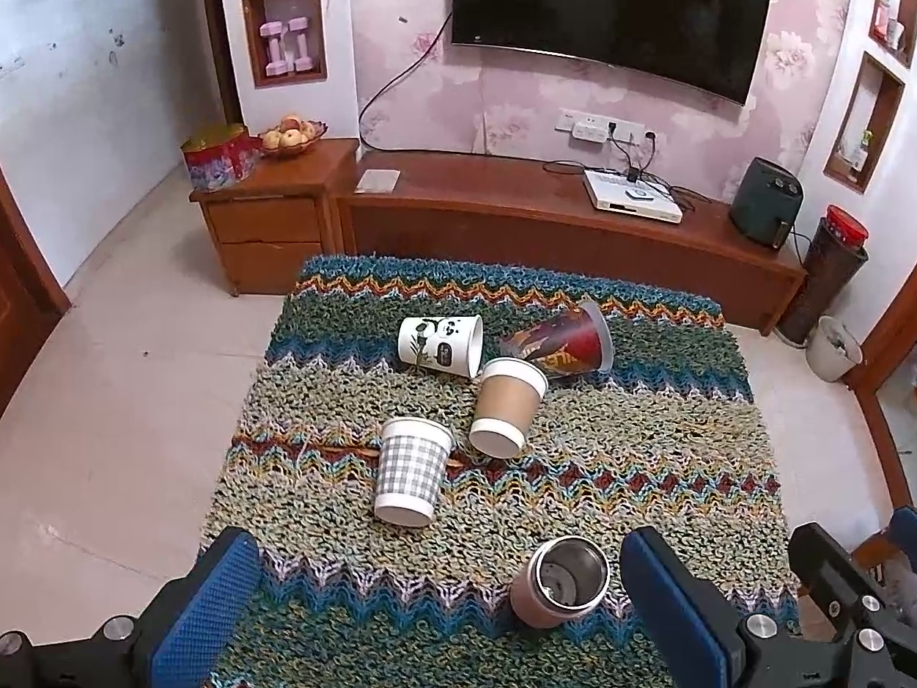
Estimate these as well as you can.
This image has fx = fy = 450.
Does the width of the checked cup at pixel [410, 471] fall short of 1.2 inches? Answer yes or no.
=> no
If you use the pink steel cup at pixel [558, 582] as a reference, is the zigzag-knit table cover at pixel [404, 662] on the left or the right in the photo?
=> left
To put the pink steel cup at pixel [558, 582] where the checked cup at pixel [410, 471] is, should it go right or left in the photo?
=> left
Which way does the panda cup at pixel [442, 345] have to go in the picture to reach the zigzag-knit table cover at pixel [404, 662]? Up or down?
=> down
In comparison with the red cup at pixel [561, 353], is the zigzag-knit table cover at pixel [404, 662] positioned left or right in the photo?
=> left
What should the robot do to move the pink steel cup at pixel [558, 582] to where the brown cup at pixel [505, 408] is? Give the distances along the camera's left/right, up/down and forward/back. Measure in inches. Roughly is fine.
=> 2 inches left, 6 inches up, 2 inches forward
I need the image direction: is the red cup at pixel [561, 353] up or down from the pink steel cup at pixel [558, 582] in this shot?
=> up
